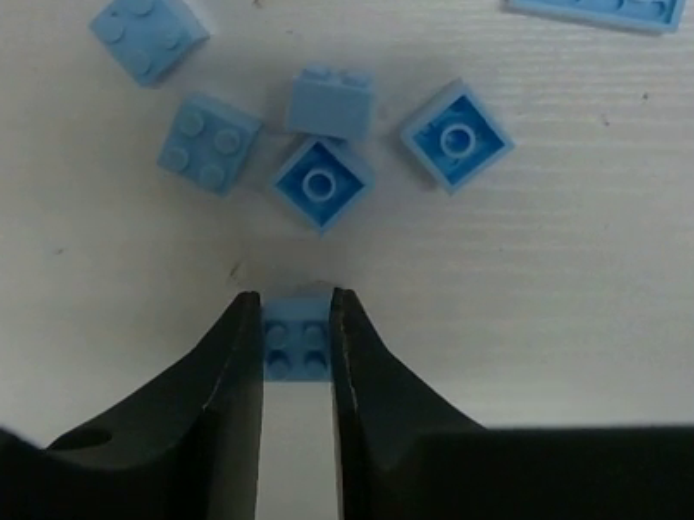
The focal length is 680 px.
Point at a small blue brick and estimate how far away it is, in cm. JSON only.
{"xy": [210, 136], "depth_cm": 13.9}
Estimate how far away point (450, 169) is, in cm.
13.6
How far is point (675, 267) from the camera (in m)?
0.145
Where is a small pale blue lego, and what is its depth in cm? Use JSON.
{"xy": [145, 28], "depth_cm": 13.1}
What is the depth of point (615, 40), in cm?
13.2
